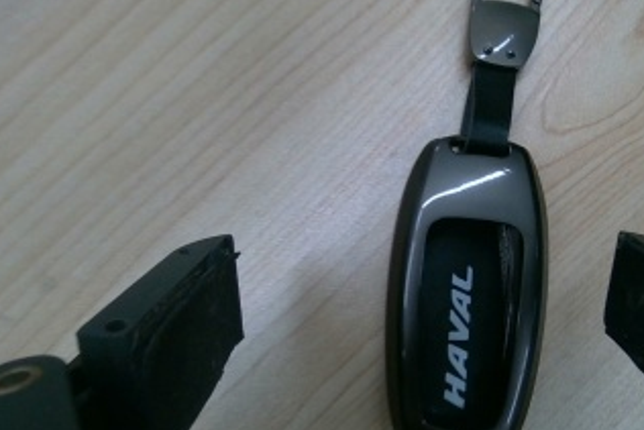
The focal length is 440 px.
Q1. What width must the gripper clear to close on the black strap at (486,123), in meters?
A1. Around 0.013 meters, I'd say.

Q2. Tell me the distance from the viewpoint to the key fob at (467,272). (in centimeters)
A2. Approximately 11.5 centimeters.

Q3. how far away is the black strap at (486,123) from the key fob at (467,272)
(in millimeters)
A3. Straight line: 42 millimeters.

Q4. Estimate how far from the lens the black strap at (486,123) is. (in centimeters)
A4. Estimated at 12.3 centimeters.

